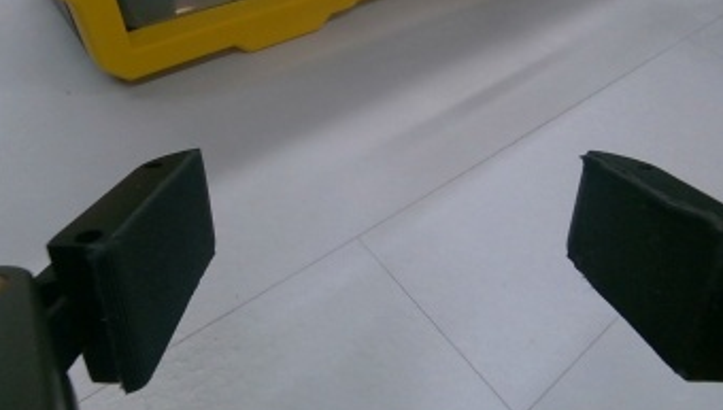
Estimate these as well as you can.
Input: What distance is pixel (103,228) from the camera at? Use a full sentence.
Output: From the lens, pixel (103,228) is about 2.8 inches away.
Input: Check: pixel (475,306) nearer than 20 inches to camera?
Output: yes
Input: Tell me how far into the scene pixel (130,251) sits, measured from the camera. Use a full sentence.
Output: The distance between the lens and pixel (130,251) is 2.8 inches.
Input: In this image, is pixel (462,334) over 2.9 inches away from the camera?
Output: yes
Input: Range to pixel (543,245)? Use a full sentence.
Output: Looking through the camera, pixel (543,245) is about 8.2 inches away.
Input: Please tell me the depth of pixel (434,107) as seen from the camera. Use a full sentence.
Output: Looking through the camera, pixel (434,107) is about 10.1 inches away.
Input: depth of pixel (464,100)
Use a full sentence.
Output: From where the picture was taken, pixel (464,100) is about 10.3 inches away.
